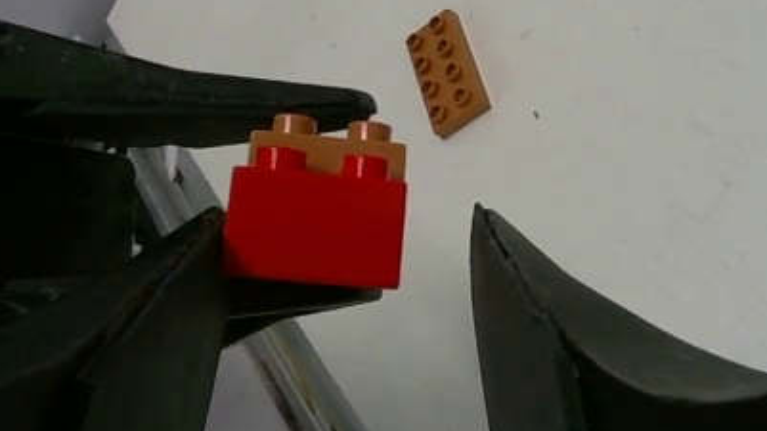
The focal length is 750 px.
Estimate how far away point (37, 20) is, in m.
0.731
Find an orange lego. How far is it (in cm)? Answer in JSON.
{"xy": [448, 75], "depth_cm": 38.5}
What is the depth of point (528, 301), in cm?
9.7
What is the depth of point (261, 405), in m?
0.422
